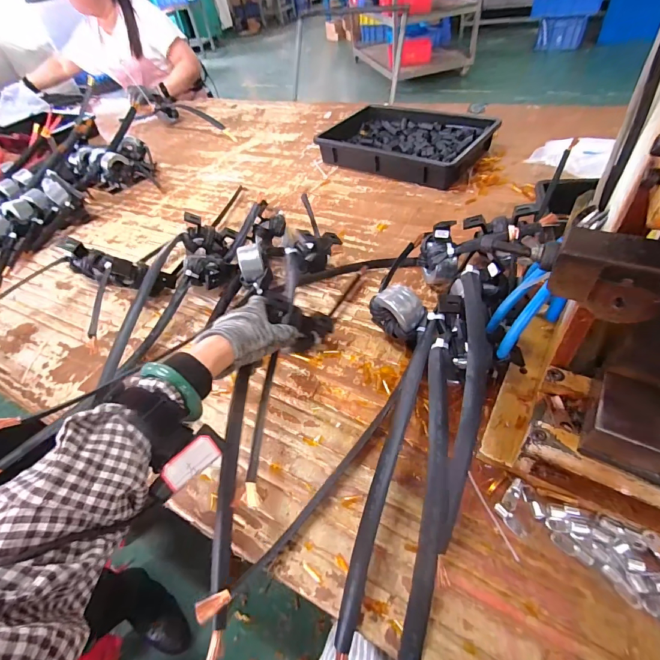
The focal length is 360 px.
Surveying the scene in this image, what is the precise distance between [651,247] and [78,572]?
39.8 centimetres

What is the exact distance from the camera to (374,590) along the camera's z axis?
32.2 cm

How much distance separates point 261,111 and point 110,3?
89.6 cm

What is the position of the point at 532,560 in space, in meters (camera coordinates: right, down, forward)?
(0.181, 0.205, 0.321)

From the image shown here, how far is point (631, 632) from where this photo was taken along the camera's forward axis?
0.931 ft

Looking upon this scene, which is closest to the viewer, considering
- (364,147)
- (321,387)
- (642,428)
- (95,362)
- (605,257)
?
(605,257)

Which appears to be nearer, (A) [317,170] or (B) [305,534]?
(B) [305,534]

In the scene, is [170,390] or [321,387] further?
[321,387]

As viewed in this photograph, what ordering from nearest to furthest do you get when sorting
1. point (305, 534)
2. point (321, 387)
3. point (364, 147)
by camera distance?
point (305, 534) → point (321, 387) → point (364, 147)

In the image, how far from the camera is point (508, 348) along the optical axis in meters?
0.38

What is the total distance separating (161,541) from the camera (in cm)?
106.6

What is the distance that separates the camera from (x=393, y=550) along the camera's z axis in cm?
34.2

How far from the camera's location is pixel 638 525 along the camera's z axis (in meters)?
0.31

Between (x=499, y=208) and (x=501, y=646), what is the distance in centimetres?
64.8

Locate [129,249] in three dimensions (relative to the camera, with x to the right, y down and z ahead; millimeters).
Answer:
(-430, -173, 770)

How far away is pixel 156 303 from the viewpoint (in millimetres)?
628

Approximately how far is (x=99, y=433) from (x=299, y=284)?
39.8 centimetres

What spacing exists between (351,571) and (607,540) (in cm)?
22.5

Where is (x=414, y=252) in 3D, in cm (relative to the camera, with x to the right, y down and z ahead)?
(13.7, -12.6, 58.2)

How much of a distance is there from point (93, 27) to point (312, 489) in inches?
85.06

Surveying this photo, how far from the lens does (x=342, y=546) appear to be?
35.0cm

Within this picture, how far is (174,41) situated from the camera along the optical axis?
157.1cm

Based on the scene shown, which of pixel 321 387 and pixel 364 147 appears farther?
pixel 364 147
